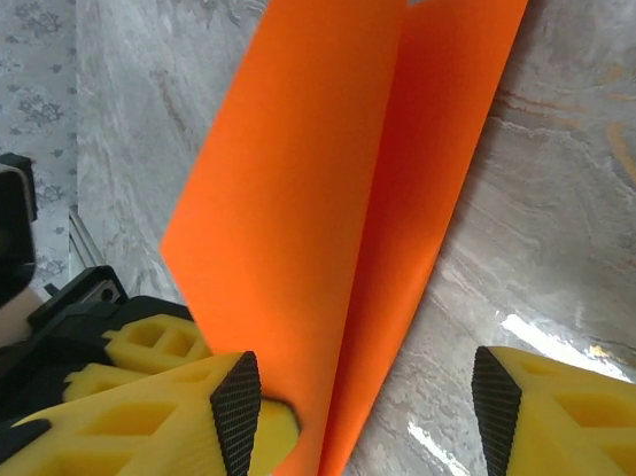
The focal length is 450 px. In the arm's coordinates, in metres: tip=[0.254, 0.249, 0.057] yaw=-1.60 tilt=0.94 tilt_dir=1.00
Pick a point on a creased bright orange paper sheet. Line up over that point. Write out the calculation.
Creased bright orange paper sheet: pixel (304, 235)
Where the gripper would land: (489, 327)
Error right in the picture ≈ -0.015 m
Error up in the picture ≈ 0.028 m
Picture right, in the arm's axes = (cos(yaw), sin(yaw)) = (cos(-1.60), sin(-1.60)) = (-0.029, -1.000)
Picture up, in the arm's axes = (-sin(yaw), cos(yaw)) = (1.000, -0.029)
Move = error right · picture right + error up · picture up = -0.015 · (-0.029, -1.000) + 0.028 · (1.000, -0.029) = (0.028, 0.014) m
Goal = tip + move = (0.254, 0.249) + (0.028, 0.014) = (0.282, 0.263) m
Length of the move = √(0.028² + 0.014²) = 0.031 m
Lined up before moving (within 0.02 m)? 0.031 ≥ 0.02, so no
